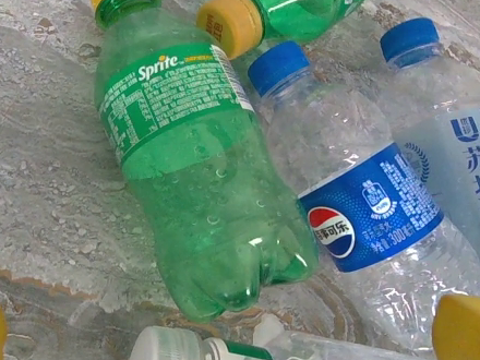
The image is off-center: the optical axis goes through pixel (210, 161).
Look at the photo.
**Describe the green bottle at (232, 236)'s position with the gripper's fingertips as the reference point: three values x, y, z in cm, camera axes x right, y down, z forward.**
[0.6, -0.9, 5.4]

**vector from the fingertips to the green-printed label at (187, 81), camera axes (x right, y down, z forward), in cm?**
[-1.0, -6.5, 6.7]

